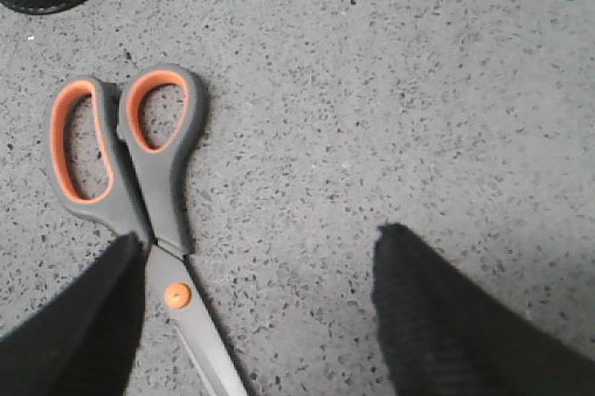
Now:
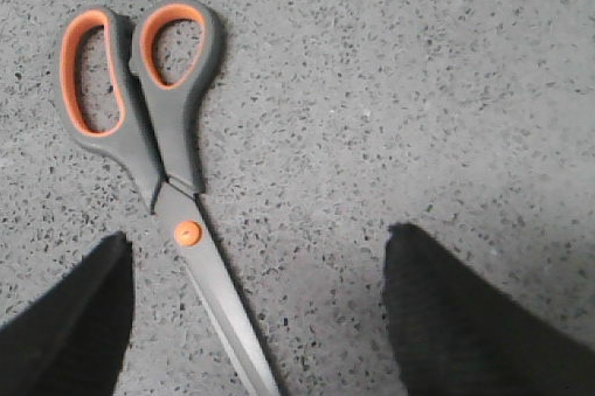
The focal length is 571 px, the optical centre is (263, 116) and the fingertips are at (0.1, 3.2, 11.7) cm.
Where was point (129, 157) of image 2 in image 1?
[118, 221]
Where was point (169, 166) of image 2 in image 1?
[158, 228]
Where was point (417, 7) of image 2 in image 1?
[389, 62]
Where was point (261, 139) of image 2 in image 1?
[246, 197]
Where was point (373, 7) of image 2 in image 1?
[347, 64]
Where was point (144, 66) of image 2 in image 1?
[131, 130]
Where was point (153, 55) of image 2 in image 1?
[140, 120]
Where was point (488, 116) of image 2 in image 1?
[462, 164]
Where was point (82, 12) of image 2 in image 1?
[70, 81]
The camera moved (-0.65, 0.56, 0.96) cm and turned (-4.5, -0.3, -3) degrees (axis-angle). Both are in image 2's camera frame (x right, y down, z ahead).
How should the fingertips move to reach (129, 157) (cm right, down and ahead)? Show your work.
Same point in image 1: (118, 221)
Lens distortion: small
With the camera's turn undone = (118, 221) rotated by (4.5, 0.3, 3) degrees = (119, 168)
Shift in y = 168 - 157 = 11 px
Pixels from centre = 168 - 116 = 52 px
Depth = (focal length × move down - pixels from centre × move ahead) / shift = (571 × 0.56 - 52 × 0.96) / 11 = (319.76 - 49.92) / 11 = 269.84 / 11 = 24.5 cm
Right of the camera = (x - centre x) × depth / focal length = (129 - 263) × 24.5 / 571 = -5.7 cm
Down from the camera = (y - centre y) × depth / focal length = (157 - 116) × 24.5 / 571 = 1.8 cm
From the fingertips = (right, down, depth) - fingertips = (-5.7, 1.8, 24.5) - (0.1, 3.2, 11.7) = (-5.8, -1.4, 12.8) cm
Would closing now pinch that exact spot? no
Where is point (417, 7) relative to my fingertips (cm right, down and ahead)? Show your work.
Same point in image 1: (389, 62)
Lens distortion: small
With the camera's turn undone = (389, 62) rotated by (4.5, 0.3, 3) degrees = (397, 23)
Shift in x = 397 - 417 = -20 px
Pixels from centre = 397 - 263 = 134 px
Depth = (focal length × move right - pixels from centre × move ahead) / shift = (571 × (-0.65) - 134 × 0.96) / (-20) = (-371.15 - 128.64) / (-20) = -499.79 / (-20) = 25.0 cm
Right of the camera = (x - centre x) × depth / focal length = (417 - 263) × 25.0 / 571 = 6.7 cm
Down from the camera = (y - centre y) × depth / focal length = (7 - 116) × 25.0 / 571 = -4.8 cm
From the fingertips = (right, down, depth) - fingertips = (6.7, -4.8, 25.0) - (0.1, 3.2, 11.7) = (6.6, -8.0, 13.3) cm
Would closing now pinch that exact spot? no
